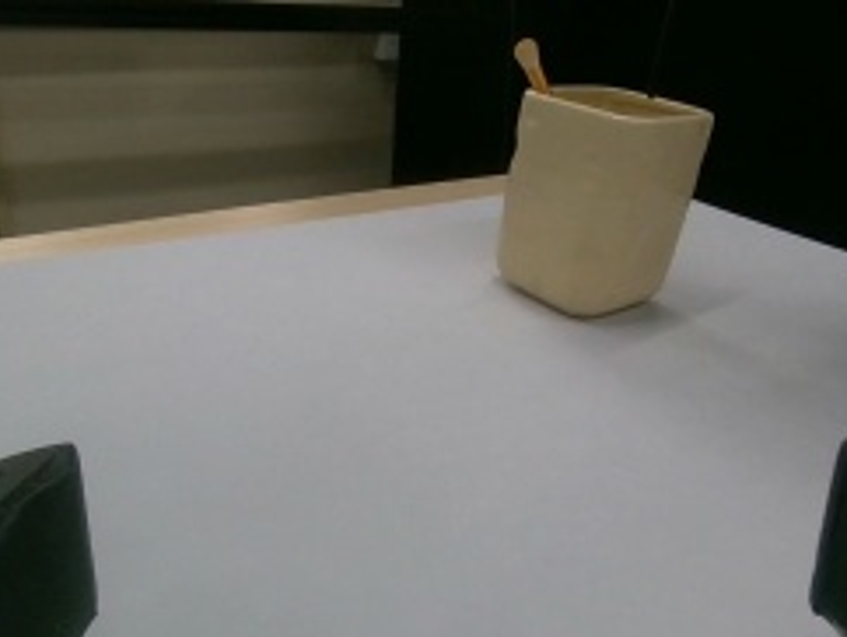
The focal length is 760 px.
the beige cup seen at (600, 201), width 0.10 meters.
From the camera, how far is the beige cup seen at (600, 201)? 0.39 meters.
